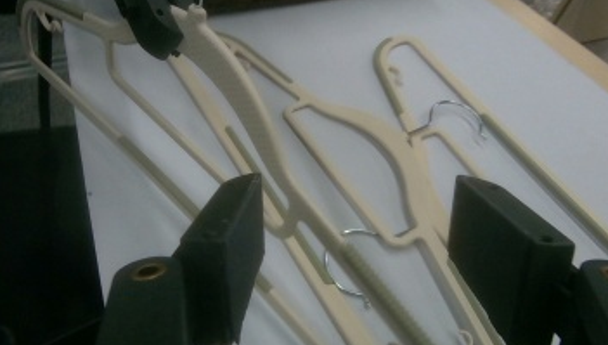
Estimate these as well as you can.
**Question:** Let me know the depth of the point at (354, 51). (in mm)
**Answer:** Approx. 384 mm

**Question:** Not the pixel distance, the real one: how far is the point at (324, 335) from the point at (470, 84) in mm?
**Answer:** Approx. 285 mm

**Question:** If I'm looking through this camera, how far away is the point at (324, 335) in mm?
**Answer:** Approx. 213 mm

